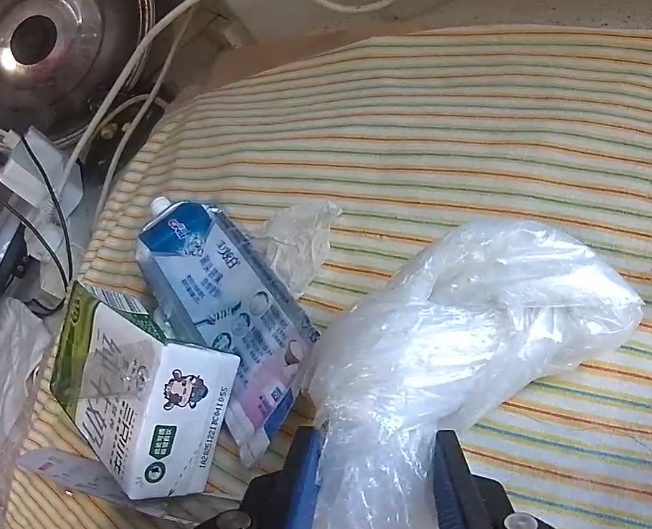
Distance from camera to the point at [216, 203] minus distance to the point at [632, 356]: what is it? Use a full sentence.

The depth of the point at [216, 203] exceeds that of the point at [632, 356] by 145 mm.

Tell me how far into the scene the point at [626, 457] sits, measured from the camera. Tell me briefly.

The point at [626, 457] sits 98 mm from the camera.

how far between the point at [416, 469] and the point at [36, 487]
Use a full sentence.

The point at [36, 487] lies at a distance from the point at [416, 469] of about 285 mm.

Depth estimate for the point at [416, 469], please. Use a full sentence.

From the viewpoint of this photo, the point at [416, 469] is 101 mm away.

What is the depth separation between the point at [171, 478] and the point at [36, 487], the farther of the two? Use a full sentence.

In this image, the point at [36, 487] is behind the point at [171, 478] by roughly 81 mm.

Compute the depth of the point at [449, 206] in camera coordinates. Use a full sentence.

Relative to the camera, the point at [449, 206] sits at a depth of 177 mm.

Tell me how far it is between the point at [626, 457] and the point at [216, 203]. Use a full sentence.

The vector from the point at [626, 457] to the point at [216, 203] has a length of 240 mm.

